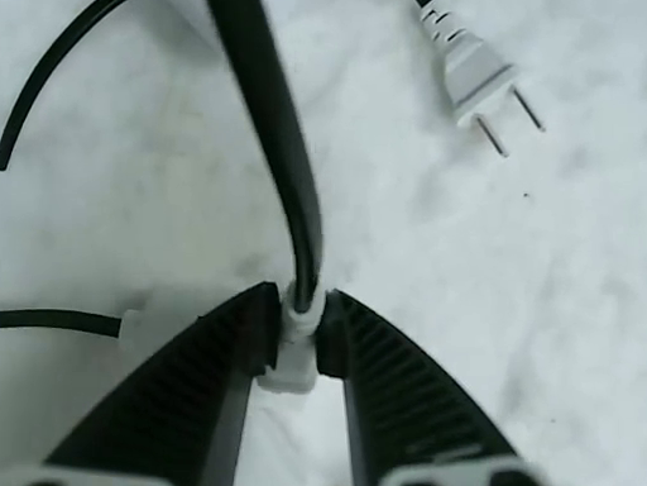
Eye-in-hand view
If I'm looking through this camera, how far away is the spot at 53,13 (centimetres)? It's about 18.5 cm away.
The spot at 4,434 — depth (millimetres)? Approximately 170 mm.
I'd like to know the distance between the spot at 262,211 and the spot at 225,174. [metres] My estimate is 0.017 m.
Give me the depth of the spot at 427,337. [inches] It's about 6.7 in away.
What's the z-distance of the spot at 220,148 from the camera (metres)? I'd say 0.182 m.
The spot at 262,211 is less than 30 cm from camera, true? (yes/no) yes
